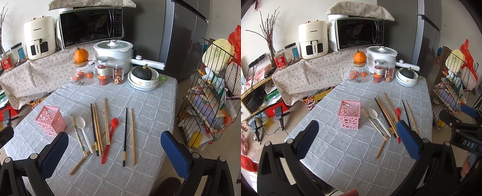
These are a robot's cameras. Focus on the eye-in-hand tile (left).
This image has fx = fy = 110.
1. Please identify which of the red spoon at <110, 135> and the surface at <116, 19> is nearest the camera.
A. the surface at <116, 19> B. the red spoon at <110, 135>
B. the red spoon at <110, 135>
2. Please identify which of the surface at <177, 115> and the white spoon at <82, 126> is nearest the camera.
A. the surface at <177, 115> B. the white spoon at <82, 126>
B. the white spoon at <82, 126>
3. Please identify which of the surface at <108, 24> and the surface at <152, 141> is nearest the camera.
A. the surface at <152, 141> B. the surface at <108, 24>
A. the surface at <152, 141>
4. Please identify which of the surface at <64, 41> and the surface at <48, 74> is nearest the camera.
A. the surface at <64, 41> B. the surface at <48, 74>
A. the surface at <64, 41>
5. Estimate the real-world distance between the red spoon at <110, 135> and the surface at <64, 41>.
A. 33.4 centimetres B. 61.8 centimetres
B. 61.8 centimetres
6. Camera-to-surface at <58, 36> range?
A. 27.5 centimetres B. 58.7 centimetres C. 6.0 centimetres D. 12.9 centimetres
B. 58.7 centimetres
7. Tell me how far it is between the white spoon at <82, 126> and the surface at <108, 24>.
A. 144.4 centimetres B. 69.5 centimetres
B. 69.5 centimetres
